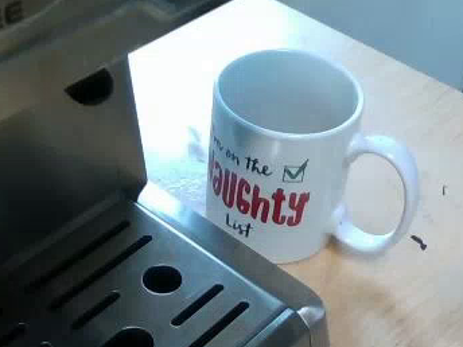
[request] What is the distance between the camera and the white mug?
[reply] 41 centimetres
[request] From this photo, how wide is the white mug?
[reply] 11 centimetres
